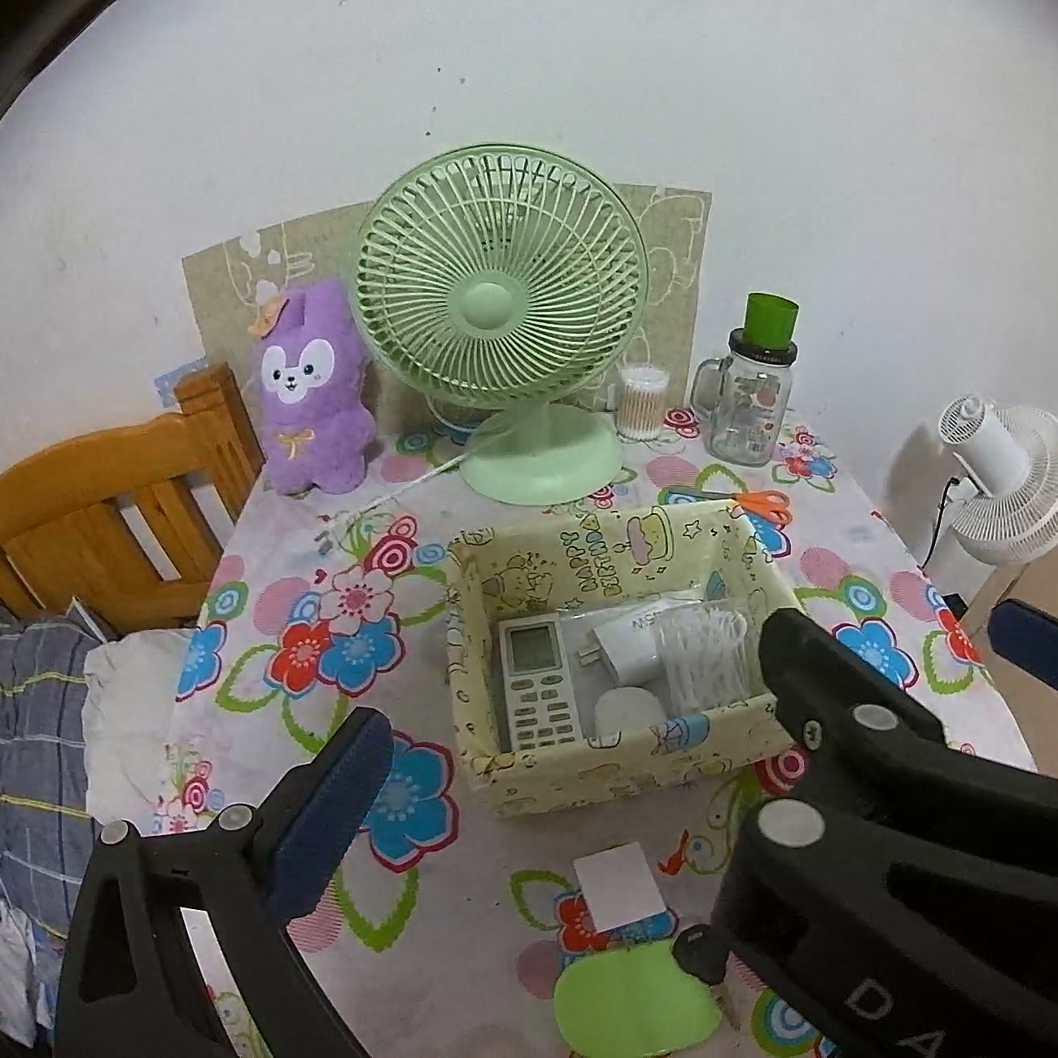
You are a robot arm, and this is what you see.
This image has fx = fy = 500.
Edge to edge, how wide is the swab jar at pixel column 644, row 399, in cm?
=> 5.6 cm
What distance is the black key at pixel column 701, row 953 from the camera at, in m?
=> 0.211 m
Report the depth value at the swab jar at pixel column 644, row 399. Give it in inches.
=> 20.7 in
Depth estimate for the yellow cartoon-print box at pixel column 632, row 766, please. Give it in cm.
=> 22.9 cm
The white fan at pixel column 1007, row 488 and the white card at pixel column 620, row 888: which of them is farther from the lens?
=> The white fan
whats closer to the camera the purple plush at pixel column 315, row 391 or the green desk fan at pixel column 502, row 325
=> The green desk fan
